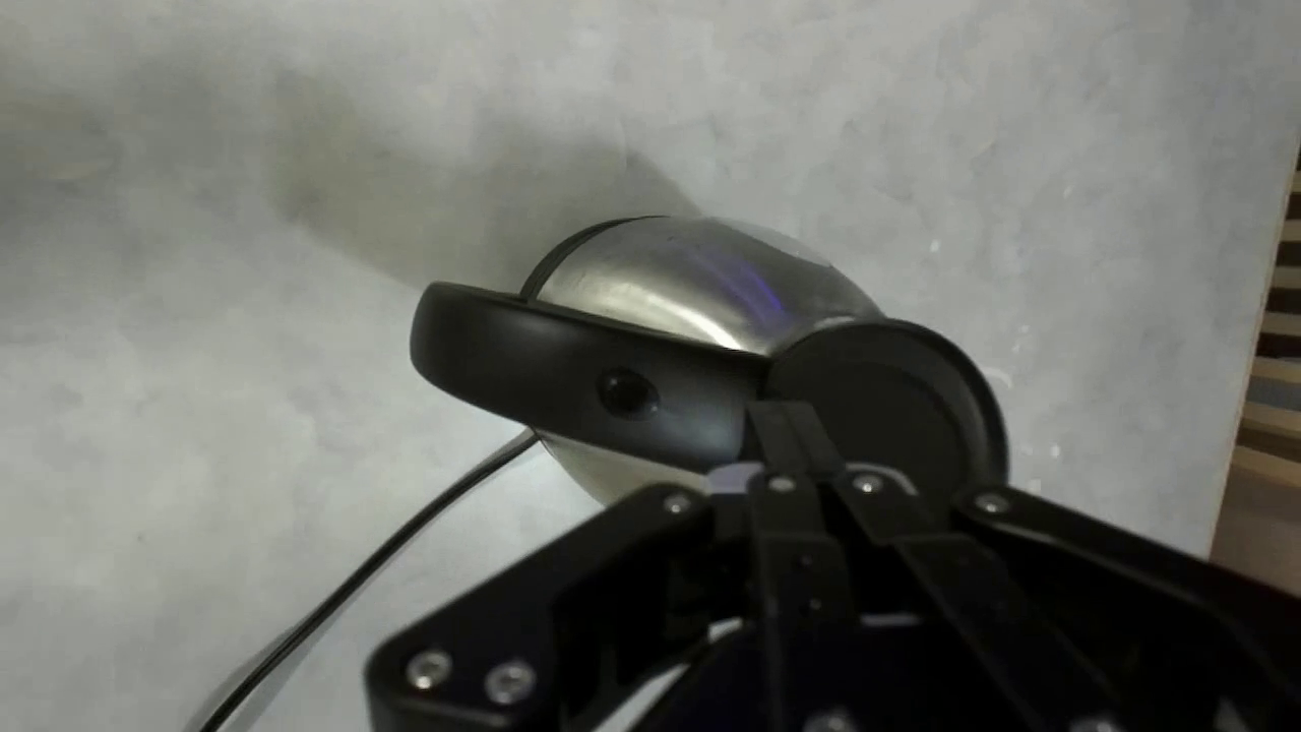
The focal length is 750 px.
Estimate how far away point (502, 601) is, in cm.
9.6
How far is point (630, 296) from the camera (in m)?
0.30
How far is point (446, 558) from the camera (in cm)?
44.9
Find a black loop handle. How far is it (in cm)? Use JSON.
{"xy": [612, 384], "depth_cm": 22.2}
